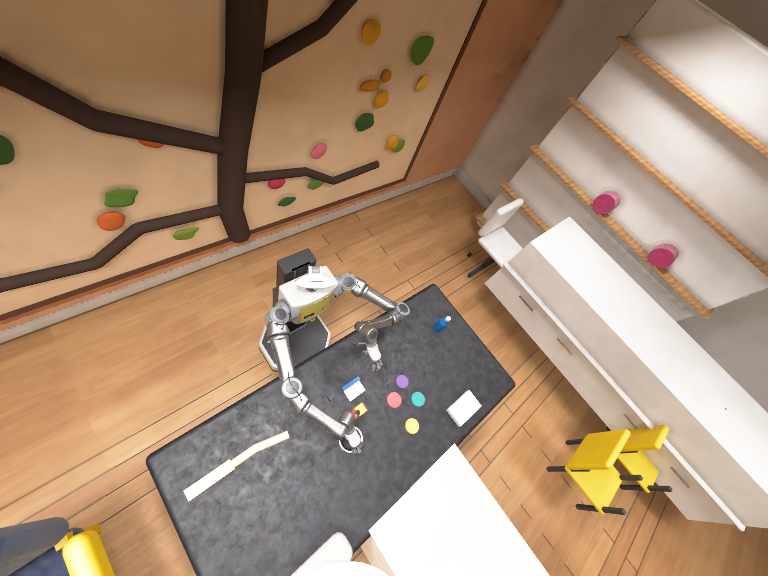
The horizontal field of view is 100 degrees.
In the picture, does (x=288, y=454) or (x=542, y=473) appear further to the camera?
(x=542, y=473)

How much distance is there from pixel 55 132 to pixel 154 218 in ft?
2.323

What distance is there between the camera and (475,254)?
4.039 m

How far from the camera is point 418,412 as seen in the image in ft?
6.814

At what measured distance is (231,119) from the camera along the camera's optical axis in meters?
1.784

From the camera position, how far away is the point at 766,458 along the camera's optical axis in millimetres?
2353

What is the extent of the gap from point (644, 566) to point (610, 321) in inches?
86.79

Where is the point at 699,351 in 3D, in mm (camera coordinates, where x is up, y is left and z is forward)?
(-534, -2653, 2713)

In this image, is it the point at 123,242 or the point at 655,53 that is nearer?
the point at 123,242

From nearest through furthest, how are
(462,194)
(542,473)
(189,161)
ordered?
(189,161), (542,473), (462,194)

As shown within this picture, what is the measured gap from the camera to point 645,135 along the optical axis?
8.514ft

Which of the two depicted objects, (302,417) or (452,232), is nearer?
(302,417)

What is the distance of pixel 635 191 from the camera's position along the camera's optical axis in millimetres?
2800

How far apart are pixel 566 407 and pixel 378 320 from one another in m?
2.632

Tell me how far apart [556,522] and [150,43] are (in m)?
4.162

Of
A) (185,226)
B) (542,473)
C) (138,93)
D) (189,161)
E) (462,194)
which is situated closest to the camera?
(138,93)

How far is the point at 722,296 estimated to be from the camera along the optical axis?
2651mm

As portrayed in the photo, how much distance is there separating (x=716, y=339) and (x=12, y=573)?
5356 millimetres

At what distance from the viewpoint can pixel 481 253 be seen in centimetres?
407.9

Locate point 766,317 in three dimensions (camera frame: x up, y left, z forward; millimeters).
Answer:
(-262, -3402, 2870)

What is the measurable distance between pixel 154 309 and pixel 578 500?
13.244 ft

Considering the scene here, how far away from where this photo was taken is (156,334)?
2.561 metres

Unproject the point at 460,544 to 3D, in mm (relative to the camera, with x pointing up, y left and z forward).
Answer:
(-1423, -424, 1790)
